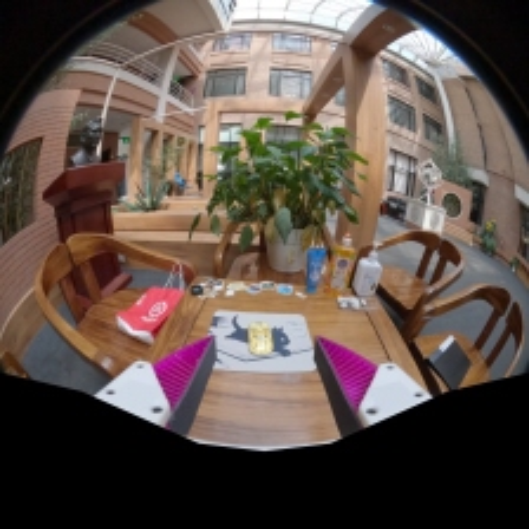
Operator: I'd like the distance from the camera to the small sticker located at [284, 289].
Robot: ~0.712 m.
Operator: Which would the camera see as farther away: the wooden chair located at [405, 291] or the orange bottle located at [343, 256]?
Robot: The wooden chair.
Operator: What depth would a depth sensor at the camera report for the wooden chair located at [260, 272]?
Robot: ~1.146 m.
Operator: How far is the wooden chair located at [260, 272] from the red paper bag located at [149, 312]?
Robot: ~0.629 m.
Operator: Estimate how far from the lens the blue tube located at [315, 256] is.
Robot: ~0.651 m.
